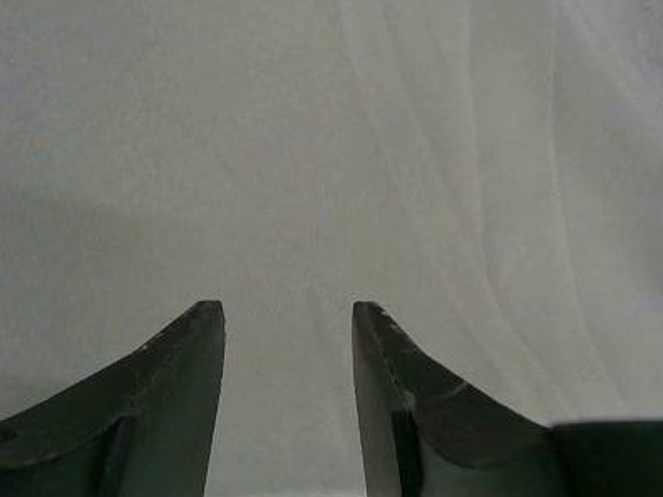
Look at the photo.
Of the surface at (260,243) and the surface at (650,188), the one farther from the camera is the surface at (650,188).
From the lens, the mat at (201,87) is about 23.7 centimetres away.
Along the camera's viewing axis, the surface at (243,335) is 22.7 centimetres out.
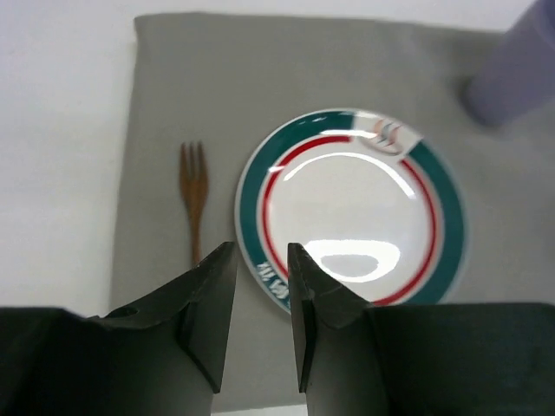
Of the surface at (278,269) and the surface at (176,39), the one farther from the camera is the surface at (176,39).
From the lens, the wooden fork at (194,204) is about 28.1 centimetres away.
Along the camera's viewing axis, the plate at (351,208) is 30.6 centimetres out.
